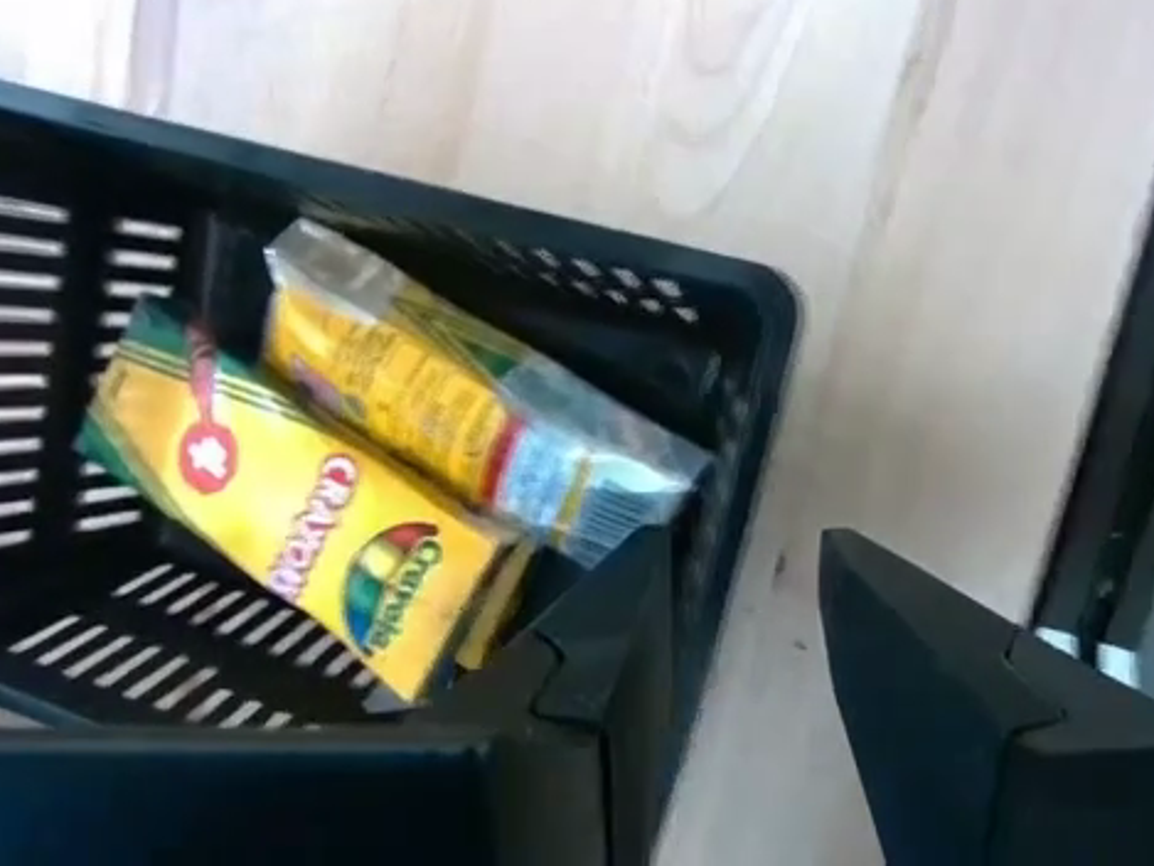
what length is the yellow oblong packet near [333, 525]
Approximately 0.099 m
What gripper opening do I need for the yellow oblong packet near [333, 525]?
Approximately 0.034 m
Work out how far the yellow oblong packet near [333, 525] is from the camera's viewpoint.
Approximately 0.152 m
